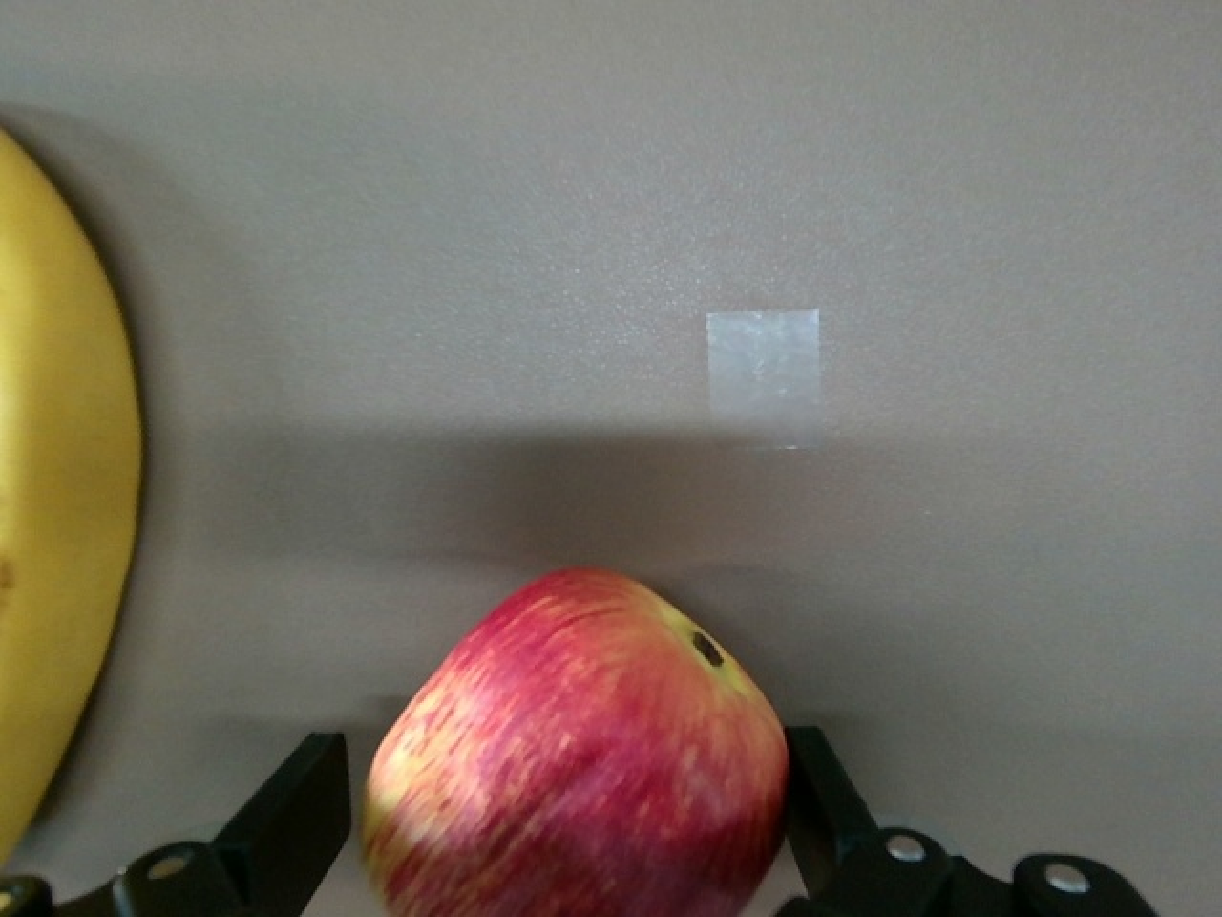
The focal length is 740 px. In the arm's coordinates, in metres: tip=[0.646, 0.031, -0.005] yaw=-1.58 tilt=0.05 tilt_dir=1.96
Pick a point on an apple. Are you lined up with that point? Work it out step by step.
Apple: pixel (583, 755)
Where the gripper would land: (570, 746)
Gap right in the image ≈ 0.009 m
Gap up in the image ≈ 0.023 m
Image right, in the arm's axes = (cos(yaw), sin(yaw)) = (cos(-1.58), sin(-1.58)) = (-0.009, -1.000)
Image up, in the arm's axes = (-sin(yaw), cos(yaw)) = (1.000, -0.009)
Move = gap right × image right + gap up × image up = 0.009 × (-0.009, -1.000) + 0.023 × (1.000, -0.009) = (0.023, -0.009) m
New position = tip + move = (0.646, 0.031) + (0.023, -0.009) = (0.669, 0.022) m
Distance to move = √(0.023² + (-0.009)²) = 0.025 m
Lined up (within 0.02 m)? 0.025 ≥ 0.02, so no
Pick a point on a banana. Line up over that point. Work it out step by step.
Banana: pixel (60, 518)
Where the gripper would land: (570, 746)
Gap right in the image ≈ -0.095 m
Gap up in the image ≈ 0.056 m
Image right, in the arm's axes = (cos(yaw), sin(yaw)) = (cos(-1.58), sin(-1.58)) = (-0.009, -1.000)
Image up, in the arm's axes = (-sin(yaw), cos(yaw)) = (1.000, -0.009)
Move = gap right × image right + gap up × image up = -0.095 × (-0.009, -1.000) + 0.056 × (1.000, -0.009) = (0.057, 0.094) m
New position = tip + move = (0.646, 0.031) + (0.057, 0.094) = (0.703, 0.125) m
Distance to move = √(0.057² + 0.094²) = 0.110 m
Lined up to begin with (within 0.02 m)? 0.110 ≥ 0.02, so no
